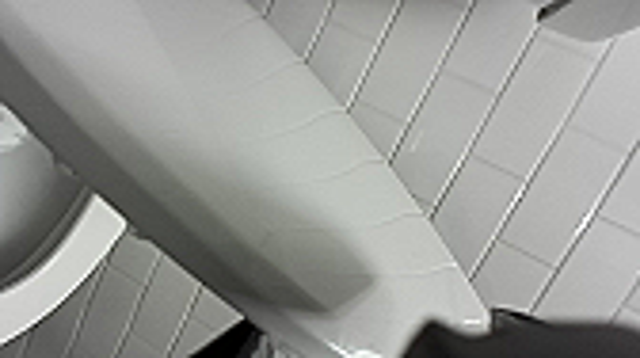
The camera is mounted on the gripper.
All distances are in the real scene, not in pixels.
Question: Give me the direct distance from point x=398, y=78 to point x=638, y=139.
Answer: ~28.5 centimeters.

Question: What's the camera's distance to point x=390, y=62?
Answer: ~44.8 centimeters.

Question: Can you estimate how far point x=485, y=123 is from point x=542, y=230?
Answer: ~15.4 centimeters.

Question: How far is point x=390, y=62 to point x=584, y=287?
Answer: ~37.8 centimeters.

